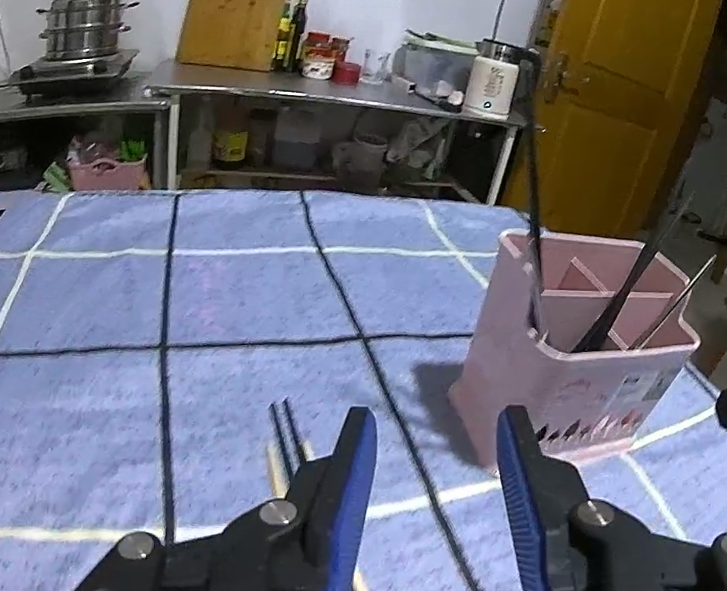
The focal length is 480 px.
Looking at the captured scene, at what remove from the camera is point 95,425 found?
28.2cm

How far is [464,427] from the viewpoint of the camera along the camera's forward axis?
0.338m

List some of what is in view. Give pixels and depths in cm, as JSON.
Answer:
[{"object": "blue checked tablecloth", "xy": [126, 306], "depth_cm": 38.7}, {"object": "pink divided utensil holder", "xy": [578, 385], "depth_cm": 26.7}, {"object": "yellow door", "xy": [629, 31], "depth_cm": 135.5}, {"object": "steamer pot", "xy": [83, 27], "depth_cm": 98.9}, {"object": "steel counter", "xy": [323, 90], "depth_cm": 128.5}, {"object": "cutting board", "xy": [236, 4], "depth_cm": 130.4}]

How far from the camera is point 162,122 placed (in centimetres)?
110.2

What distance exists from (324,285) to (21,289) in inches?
11.92

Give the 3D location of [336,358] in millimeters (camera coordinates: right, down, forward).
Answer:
(-22, 49, 378)

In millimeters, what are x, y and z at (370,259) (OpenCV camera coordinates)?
(8, -38, 520)

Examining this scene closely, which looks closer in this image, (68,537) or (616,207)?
(68,537)

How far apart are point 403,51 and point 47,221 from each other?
139.9 cm

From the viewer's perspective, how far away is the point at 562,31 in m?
1.313

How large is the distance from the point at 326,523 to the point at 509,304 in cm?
23.3

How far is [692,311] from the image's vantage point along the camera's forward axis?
2.113m

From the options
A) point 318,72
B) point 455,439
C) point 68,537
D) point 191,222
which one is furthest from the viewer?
point 318,72

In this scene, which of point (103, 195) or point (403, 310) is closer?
point (403, 310)

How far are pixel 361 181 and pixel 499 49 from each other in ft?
2.028

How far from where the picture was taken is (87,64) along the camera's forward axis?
996 mm

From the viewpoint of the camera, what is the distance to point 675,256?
2.716m

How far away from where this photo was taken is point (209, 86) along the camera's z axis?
1.105 meters
